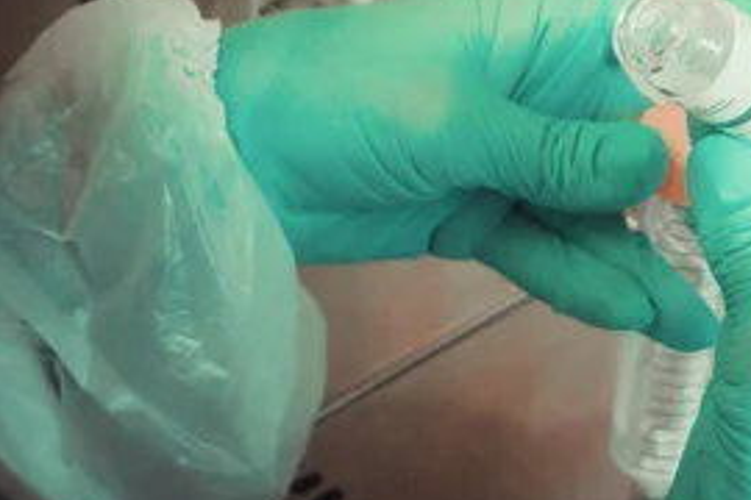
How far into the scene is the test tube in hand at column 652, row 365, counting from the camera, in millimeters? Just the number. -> 881
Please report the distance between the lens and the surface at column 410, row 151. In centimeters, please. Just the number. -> 83.6
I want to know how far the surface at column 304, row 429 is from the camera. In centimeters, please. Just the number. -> 87.1
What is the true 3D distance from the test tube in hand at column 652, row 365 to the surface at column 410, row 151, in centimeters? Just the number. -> 9.1
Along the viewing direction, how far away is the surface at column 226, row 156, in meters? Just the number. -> 0.820
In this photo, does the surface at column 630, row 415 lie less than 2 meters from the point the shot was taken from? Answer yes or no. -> yes
